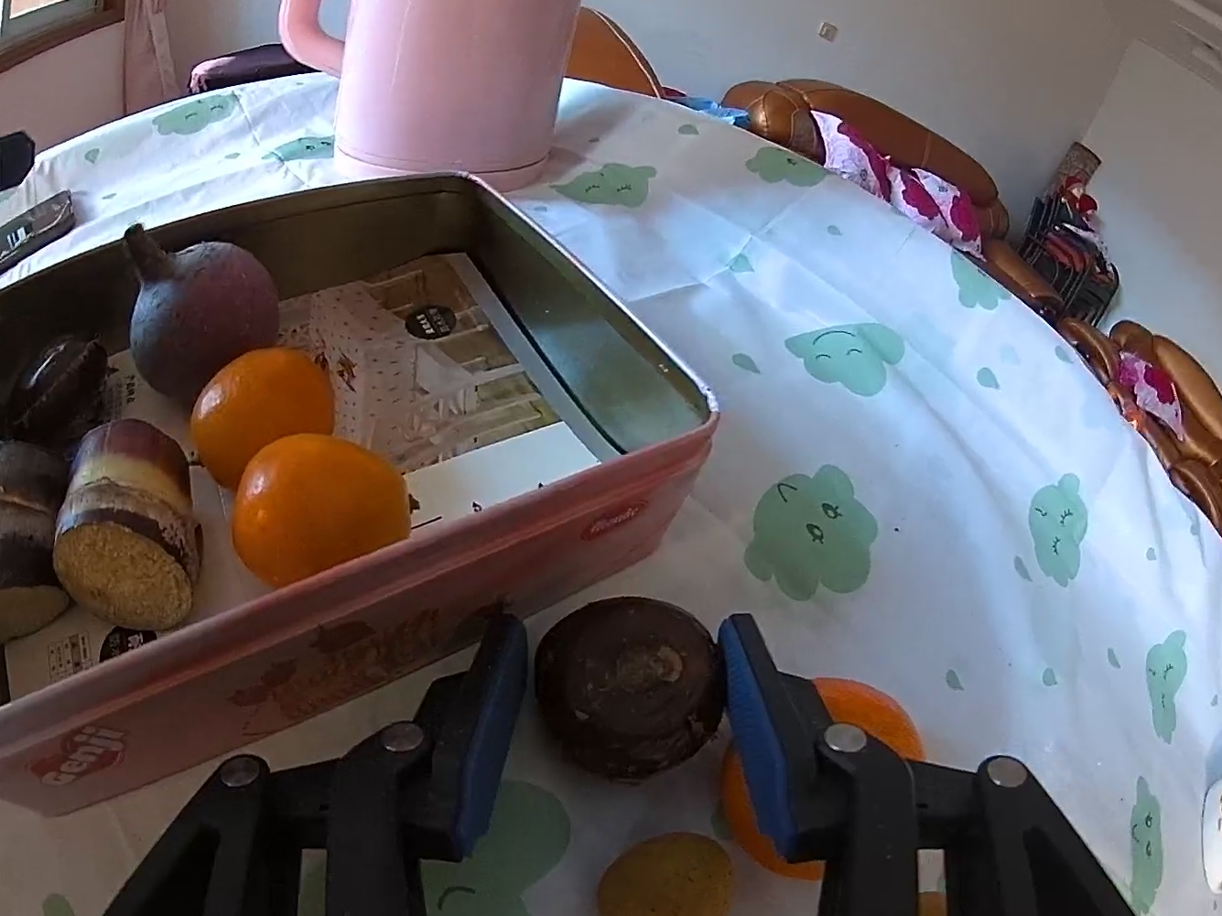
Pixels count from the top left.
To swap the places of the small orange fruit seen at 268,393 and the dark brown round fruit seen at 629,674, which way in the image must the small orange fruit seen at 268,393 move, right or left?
right
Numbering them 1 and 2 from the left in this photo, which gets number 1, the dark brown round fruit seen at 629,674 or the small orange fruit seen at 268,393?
the small orange fruit
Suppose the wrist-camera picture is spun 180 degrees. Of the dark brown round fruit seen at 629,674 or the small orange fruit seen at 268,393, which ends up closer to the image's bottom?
the small orange fruit
